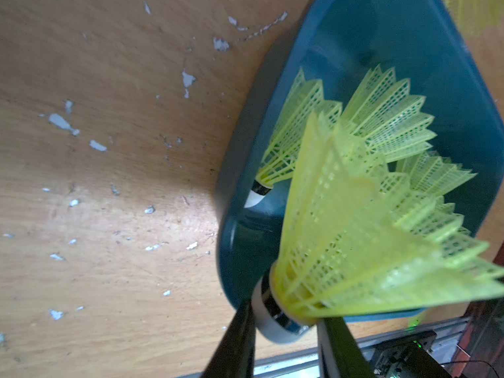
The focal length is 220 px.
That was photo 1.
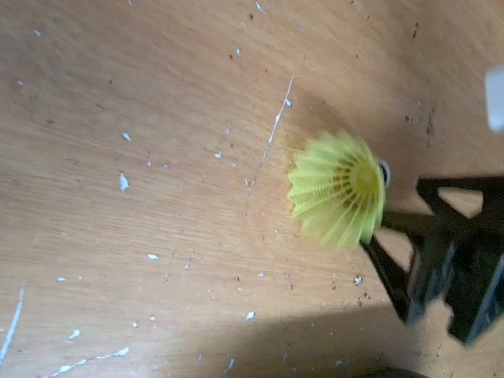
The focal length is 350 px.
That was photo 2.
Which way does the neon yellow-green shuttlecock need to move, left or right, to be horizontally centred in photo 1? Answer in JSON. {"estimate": "left"}
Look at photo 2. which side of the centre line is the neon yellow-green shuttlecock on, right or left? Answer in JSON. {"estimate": "right"}
